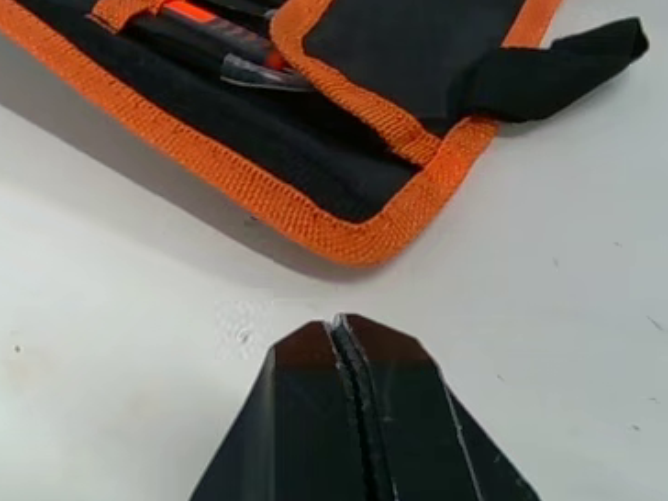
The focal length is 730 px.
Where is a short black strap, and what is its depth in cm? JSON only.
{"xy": [516, 83], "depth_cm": 18.6}
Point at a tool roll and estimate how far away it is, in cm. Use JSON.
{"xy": [312, 13], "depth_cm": 20.2}
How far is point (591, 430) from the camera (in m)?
0.141
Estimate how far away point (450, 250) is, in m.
0.167
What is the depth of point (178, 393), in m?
0.142
